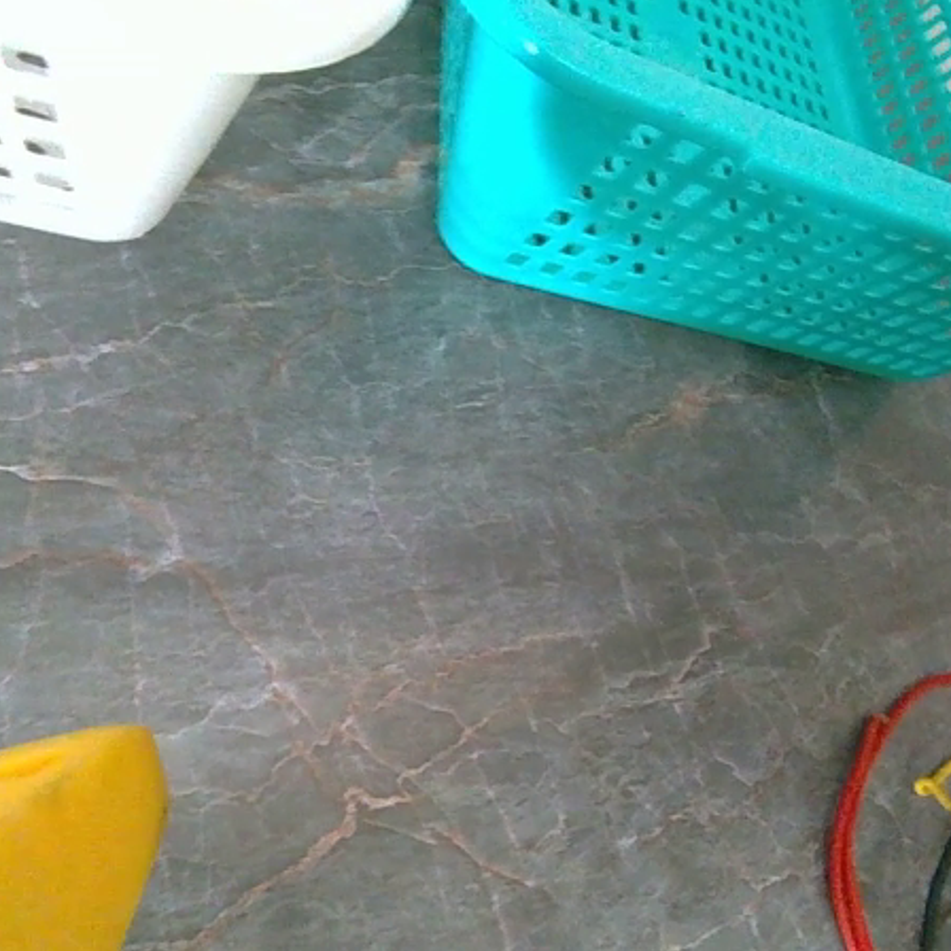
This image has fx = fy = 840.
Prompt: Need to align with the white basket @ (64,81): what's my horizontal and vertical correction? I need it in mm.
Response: left 80, then up 68

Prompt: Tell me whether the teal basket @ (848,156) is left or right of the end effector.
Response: right

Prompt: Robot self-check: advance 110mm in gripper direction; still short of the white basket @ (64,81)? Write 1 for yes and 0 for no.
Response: 0

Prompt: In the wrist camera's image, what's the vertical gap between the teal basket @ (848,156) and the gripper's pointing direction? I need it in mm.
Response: up 54

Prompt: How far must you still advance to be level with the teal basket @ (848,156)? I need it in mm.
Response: 108

